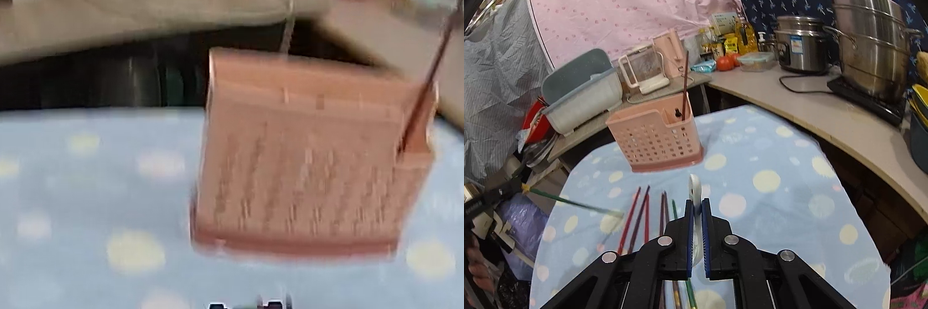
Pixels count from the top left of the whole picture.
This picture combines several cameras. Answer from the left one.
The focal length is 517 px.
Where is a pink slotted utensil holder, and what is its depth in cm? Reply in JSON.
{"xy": [310, 165], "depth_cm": 38.0}
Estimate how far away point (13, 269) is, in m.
0.372
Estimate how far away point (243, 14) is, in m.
0.704
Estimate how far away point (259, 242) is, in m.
0.425
